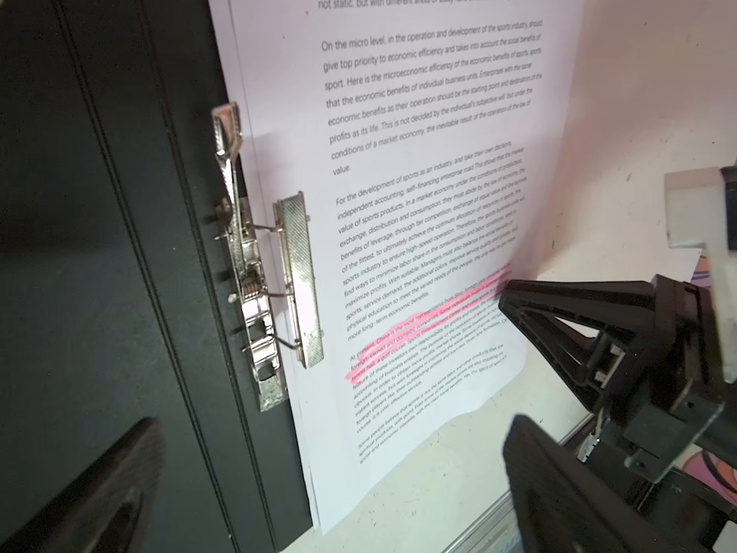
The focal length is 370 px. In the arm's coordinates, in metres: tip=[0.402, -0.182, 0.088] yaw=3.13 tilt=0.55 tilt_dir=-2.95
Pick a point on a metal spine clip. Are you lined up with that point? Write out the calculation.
Metal spine clip: at (299, 280)
Where the gripper would land: (229, 307)
Offset right in the picture ≈ 0.030 m
Offset up in the picture ≈ 0.007 m
Picture right, in the arm's axes = (cos(yaw), sin(yaw)) = (cos(3.13), sin(3.13)) = (-1.000, 0.012)
Picture up, in the arm's axes = (-sin(yaw), cos(yaw)) = (-0.012, -1.000)
Move = offset right * picture right + offset up * picture up = 0.030 * (-1.000, 0.012) + 0.007 * (-0.012, -1.000) = (-0.030, -0.007) m
Target = tip + move = (0.402, -0.182) + (-0.030, -0.007) = (0.372, -0.189) m
Length of the move = sqrt((-0.030)^2 + (-0.007)^2) = 0.031 m
Lined up (within 0.02 m)? 0.031 >= 0.02, so no
